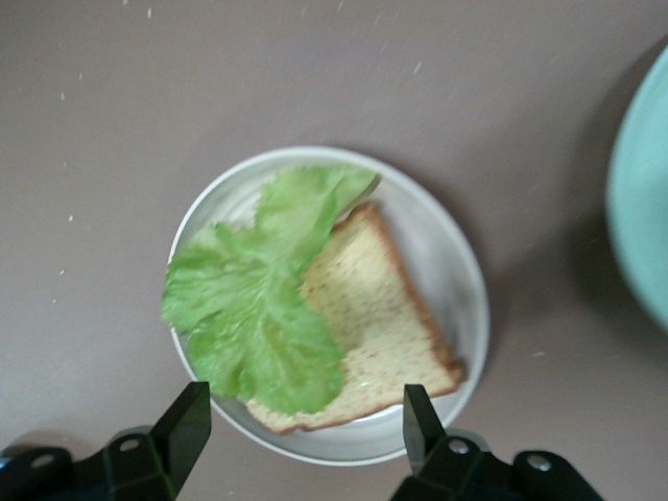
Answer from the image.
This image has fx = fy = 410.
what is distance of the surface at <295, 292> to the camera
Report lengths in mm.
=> About 231 mm from the camera.
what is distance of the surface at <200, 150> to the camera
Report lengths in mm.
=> About 266 mm from the camera.
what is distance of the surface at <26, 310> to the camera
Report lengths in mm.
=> About 345 mm from the camera.
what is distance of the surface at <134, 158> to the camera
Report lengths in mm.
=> About 281 mm from the camera.
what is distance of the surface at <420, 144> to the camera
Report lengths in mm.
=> About 227 mm from the camera.
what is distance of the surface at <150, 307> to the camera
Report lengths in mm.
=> About 307 mm from the camera.
